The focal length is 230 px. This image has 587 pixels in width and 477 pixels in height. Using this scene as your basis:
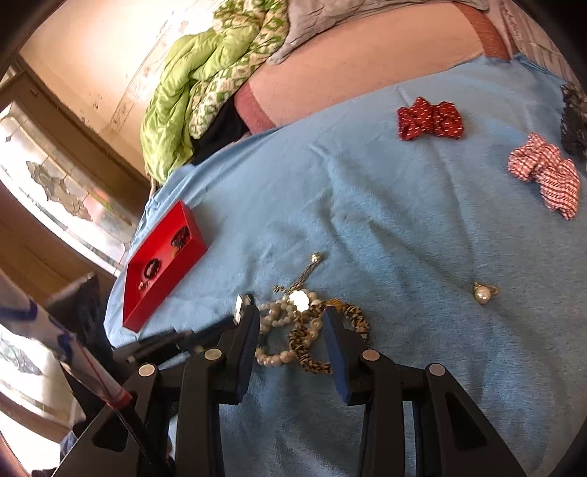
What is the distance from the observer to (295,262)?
0.230 meters

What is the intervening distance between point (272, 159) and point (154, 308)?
35.7 cm

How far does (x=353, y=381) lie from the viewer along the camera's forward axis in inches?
2.64

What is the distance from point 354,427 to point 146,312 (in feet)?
1.255

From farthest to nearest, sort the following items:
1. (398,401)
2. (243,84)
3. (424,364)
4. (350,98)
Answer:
1. (243,84)
2. (350,98)
3. (424,364)
4. (398,401)

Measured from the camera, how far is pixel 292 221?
0.883ft

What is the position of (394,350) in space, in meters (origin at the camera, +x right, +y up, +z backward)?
(0.071, -0.065, -0.129)

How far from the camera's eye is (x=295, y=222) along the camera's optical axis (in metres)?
0.266

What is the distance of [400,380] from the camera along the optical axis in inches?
2.37

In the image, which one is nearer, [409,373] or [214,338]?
[409,373]

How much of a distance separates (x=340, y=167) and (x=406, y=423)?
0.933ft

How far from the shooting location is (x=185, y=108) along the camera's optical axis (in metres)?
0.592

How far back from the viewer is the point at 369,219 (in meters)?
0.204

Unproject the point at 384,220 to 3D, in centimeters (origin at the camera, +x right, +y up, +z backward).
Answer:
(8.8, 3.0, -19.4)

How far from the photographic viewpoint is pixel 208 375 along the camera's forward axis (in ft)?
0.212

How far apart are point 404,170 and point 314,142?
194 mm

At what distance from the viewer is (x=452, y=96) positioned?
22.1cm

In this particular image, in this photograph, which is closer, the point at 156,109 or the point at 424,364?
the point at 424,364

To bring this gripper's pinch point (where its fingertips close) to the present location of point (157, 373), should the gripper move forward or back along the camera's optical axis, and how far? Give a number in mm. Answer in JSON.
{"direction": "back", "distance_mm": 66}

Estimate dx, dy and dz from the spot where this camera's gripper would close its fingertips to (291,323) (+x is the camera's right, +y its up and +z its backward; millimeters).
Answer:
(1, -24, -59)

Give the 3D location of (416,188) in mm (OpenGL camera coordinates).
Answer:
(126, 64, -190)

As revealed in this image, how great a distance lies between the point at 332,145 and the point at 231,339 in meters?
0.318

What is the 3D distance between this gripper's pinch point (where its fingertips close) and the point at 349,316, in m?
0.055

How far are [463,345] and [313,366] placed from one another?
0.106 metres

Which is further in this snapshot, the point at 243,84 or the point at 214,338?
the point at 243,84

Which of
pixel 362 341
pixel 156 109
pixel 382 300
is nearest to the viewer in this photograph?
pixel 362 341

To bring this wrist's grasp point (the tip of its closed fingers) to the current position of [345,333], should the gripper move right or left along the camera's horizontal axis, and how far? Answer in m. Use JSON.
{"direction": "right", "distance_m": 0.023}
